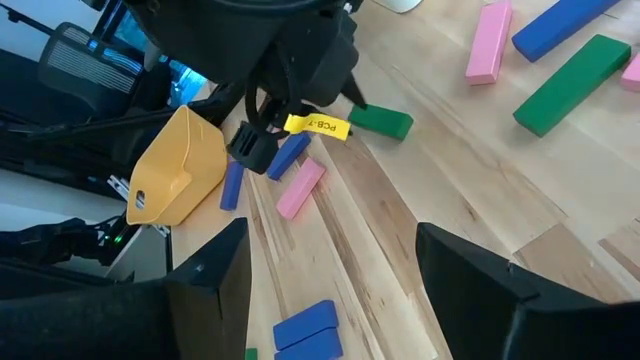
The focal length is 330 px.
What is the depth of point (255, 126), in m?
0.260
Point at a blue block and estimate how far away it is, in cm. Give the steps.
Pixel: (316, 319)
Edge pixels: (300, 313), (309, 336)
Span in pixels = √((309 - 300)² + (336 - 313)²) = 25 px
Real span ≈ 2.3 cm
Distance = focal length · real span / span in pixels = 330 · 2.3 / 25 = 30.4 cm
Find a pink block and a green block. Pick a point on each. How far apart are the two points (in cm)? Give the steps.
Pink block: pixel (492, 31), depth ≈ 28.3 cm
Green block: pixel (603, 55), depth ≈ 22.1 cm
Offset in the image plane ≈ 6.3 cm
Depth offset = 28.3 - 22.1 = 6.2 cm
Distance = √(offset in the image plane² + depth offset²) = √(6.3² + 6.2²) = 8.8 cm
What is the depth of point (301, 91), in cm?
21.8
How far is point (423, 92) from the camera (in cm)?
32.8
